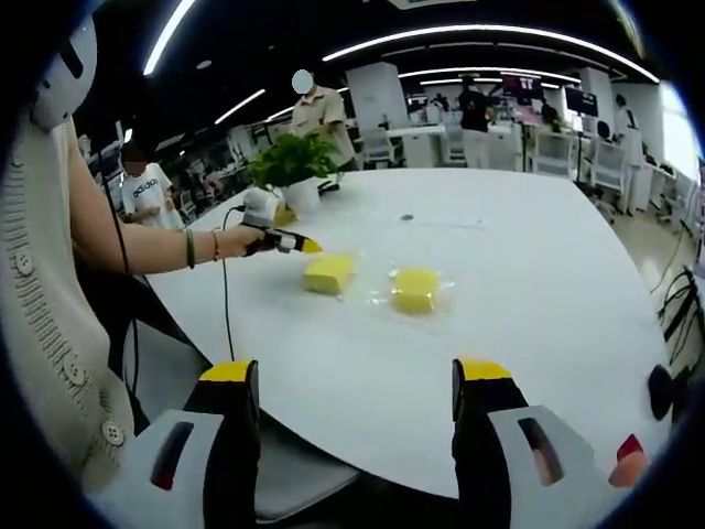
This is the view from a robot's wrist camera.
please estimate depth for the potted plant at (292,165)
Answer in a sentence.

The depth is 751 mm.

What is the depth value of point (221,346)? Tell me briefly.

401 mm from the camera.

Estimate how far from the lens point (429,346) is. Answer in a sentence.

I'd say 316 mm.

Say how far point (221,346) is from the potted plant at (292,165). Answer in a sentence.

My estimate is 621 mm.

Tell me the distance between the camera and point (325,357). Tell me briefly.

Approximately 343 mm.

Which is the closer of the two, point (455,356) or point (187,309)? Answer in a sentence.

Point (455,356) is nearer the lens.

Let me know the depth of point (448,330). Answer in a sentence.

The camera is 330 mm from point (448,330).

